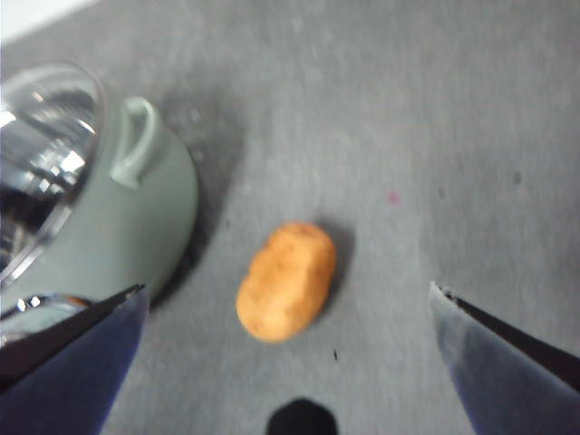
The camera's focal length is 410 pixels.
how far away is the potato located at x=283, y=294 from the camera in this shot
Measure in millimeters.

282 mm.

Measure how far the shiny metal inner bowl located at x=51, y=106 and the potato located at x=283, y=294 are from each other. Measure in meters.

0.305 m.

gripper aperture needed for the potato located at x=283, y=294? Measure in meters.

0.061 m.

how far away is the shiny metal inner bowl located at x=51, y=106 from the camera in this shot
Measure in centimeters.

40.0 cm.

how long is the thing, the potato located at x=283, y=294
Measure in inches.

3.6 in.

